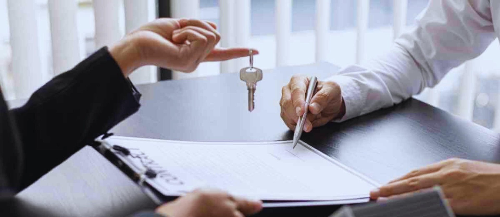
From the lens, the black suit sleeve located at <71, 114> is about 123.6 centimetres away.
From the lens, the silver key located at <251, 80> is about 137.3 centimetres away.
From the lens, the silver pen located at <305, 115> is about 139.0 centimetres away.
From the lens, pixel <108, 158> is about 127.1 centimetres away.
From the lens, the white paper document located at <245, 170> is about 123.7 centimetres away.
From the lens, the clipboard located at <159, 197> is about 114.9 centimetres away.
